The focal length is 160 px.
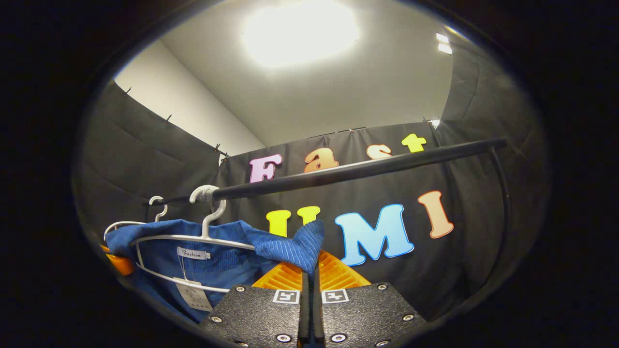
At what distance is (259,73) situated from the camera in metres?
1.36

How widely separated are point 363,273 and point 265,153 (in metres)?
1.07

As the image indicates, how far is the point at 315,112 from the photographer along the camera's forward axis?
6.839 ft

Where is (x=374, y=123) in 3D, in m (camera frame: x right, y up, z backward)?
(1.057, 1.020, -2.277)

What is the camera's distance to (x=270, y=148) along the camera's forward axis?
44.87 inches

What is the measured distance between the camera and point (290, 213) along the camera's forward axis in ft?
2.63

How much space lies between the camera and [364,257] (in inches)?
22.33

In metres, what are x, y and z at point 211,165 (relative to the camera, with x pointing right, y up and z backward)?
(-0.813, 0.113, -1.082)

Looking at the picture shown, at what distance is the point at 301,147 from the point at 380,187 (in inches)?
24.63

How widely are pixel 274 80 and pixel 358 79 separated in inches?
40.56

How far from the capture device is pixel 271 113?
2.05 m

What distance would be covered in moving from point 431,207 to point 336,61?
1828 mm

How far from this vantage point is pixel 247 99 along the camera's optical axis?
1744 mm

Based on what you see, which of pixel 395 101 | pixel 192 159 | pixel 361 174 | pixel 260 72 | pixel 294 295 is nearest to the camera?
pixel 294 295

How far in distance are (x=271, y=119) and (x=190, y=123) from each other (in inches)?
48.55

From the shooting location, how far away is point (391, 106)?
187.8 cm

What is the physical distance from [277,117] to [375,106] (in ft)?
4.83

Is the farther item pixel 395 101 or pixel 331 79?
pixel 395 101

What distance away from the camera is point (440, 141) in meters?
0.77

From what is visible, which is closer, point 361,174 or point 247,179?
point 361,174

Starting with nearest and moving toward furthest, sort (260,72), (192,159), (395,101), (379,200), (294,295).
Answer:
(294,295), (379,200), (192,159), (260,72), (395,101)

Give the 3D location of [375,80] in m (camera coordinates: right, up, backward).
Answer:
(0.839, 1.413, -1.496)

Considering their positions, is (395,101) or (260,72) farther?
(395,101)
